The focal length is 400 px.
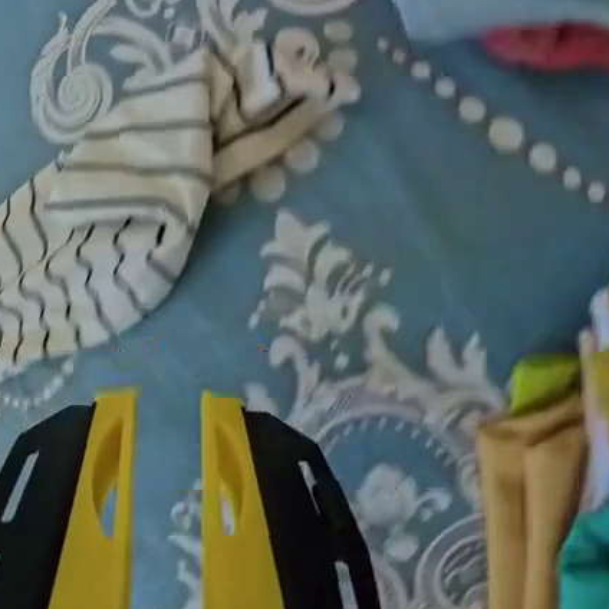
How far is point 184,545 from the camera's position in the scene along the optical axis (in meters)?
0.211

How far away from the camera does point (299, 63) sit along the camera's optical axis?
182 millimetres

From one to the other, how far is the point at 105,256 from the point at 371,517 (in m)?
0.205

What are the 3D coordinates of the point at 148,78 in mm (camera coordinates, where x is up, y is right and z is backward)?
(142, -80, -218)

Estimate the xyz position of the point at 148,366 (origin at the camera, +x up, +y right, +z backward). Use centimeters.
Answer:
(-3.4, -8.8, -21.4)

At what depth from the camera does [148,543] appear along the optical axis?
214mm

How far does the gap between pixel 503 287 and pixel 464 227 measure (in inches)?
1.31

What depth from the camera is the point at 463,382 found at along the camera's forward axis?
19.6 cm

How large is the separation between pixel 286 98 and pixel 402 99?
0.206 feet

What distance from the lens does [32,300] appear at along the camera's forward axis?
217 mm

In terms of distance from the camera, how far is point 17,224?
0.220 meters

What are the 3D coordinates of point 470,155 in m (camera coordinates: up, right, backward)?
(0.076, 0.086, -0.199)

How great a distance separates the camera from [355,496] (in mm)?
201

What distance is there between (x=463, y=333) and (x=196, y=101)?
0.164m

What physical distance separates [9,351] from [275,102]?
227 mm

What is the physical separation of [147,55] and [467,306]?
0.740ft

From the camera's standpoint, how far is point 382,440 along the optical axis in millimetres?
199

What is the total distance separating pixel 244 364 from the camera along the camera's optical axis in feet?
0.683
